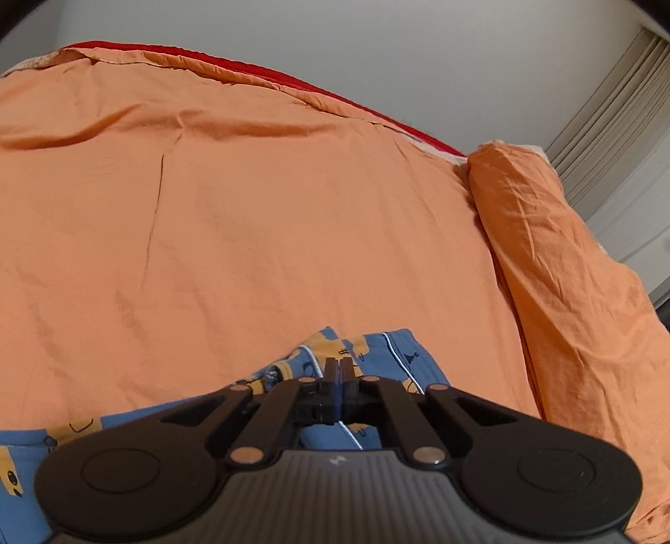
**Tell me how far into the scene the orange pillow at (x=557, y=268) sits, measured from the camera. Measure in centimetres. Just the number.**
36

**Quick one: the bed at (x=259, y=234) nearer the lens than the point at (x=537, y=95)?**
yes

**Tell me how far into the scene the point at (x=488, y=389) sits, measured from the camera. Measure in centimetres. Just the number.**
30

